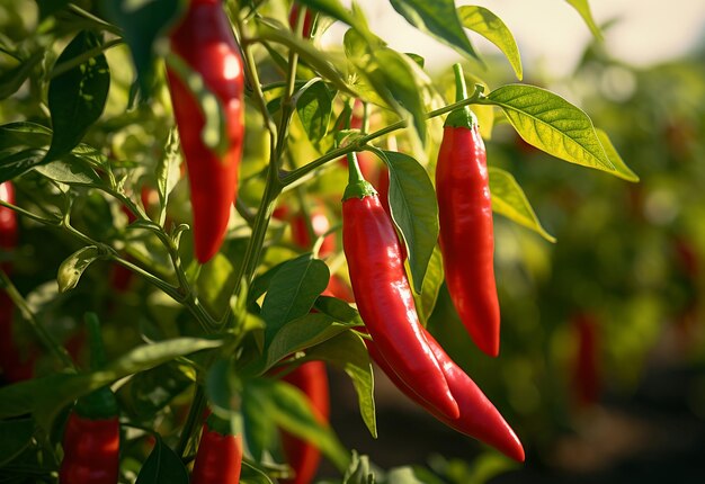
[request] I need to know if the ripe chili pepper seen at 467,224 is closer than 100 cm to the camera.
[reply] yes
